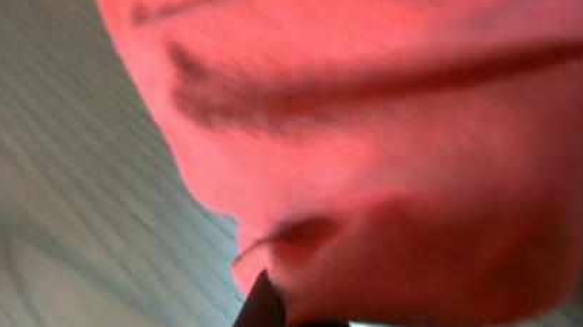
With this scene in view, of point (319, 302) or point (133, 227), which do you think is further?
point (133, 227)

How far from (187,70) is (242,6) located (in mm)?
23

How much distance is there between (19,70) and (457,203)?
16.0 cm

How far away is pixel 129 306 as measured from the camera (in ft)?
0.549

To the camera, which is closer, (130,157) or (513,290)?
(513,290)

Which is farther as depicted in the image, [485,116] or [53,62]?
[53,62]

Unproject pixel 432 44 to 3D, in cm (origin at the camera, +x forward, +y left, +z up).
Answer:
(8.6, -2.6, 2.2)

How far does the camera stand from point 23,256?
0.198 m

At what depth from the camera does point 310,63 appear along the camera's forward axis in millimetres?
100

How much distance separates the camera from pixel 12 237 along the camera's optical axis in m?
0.199

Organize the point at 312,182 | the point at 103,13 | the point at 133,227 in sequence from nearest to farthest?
the point at 312,182 < the point at 103,13 < the point at 133,227

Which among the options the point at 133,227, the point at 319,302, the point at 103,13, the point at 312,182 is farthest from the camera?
the point at 133,227

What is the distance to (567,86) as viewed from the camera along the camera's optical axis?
0.078m

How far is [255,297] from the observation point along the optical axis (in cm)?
8.0

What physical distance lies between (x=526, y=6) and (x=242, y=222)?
0.083 m

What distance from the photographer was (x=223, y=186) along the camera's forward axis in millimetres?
122

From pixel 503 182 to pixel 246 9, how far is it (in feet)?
0.214

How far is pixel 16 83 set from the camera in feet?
0.560

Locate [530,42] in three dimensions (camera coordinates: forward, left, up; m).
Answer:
(0.078, -0.041, 0.021)

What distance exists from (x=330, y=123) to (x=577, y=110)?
0.045 m

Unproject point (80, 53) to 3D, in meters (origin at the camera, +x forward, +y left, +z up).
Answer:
(0.148, 0.069, 0.036)

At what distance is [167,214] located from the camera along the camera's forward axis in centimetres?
14.6

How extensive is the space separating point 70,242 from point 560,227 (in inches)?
6.40
